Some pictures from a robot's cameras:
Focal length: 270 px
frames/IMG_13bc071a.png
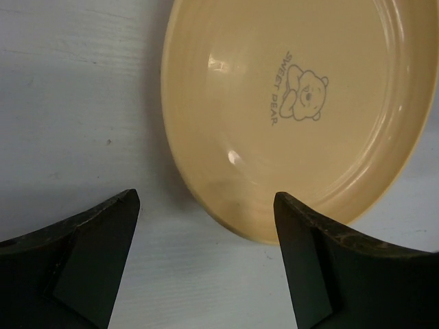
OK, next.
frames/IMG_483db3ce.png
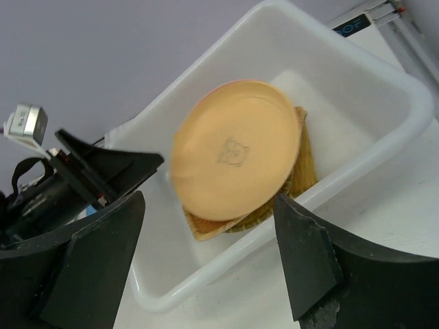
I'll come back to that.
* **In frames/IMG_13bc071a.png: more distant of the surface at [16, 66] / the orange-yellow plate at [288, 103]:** the orange-yellow plate at [288, 103]
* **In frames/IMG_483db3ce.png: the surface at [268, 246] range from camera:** 39.6 centimeters
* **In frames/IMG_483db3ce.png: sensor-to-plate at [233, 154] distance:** 37.3 centimeters
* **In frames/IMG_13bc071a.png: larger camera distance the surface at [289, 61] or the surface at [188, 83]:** the surface at [289, 61]
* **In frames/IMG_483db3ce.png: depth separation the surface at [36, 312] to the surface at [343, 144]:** 32.1 centimeters
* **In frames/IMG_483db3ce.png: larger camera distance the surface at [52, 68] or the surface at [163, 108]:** the surface at [52, 68]
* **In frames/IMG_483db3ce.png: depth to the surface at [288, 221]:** 12.0 centimeters
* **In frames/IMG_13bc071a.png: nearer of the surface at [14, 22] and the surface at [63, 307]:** the surface at [63, 307]
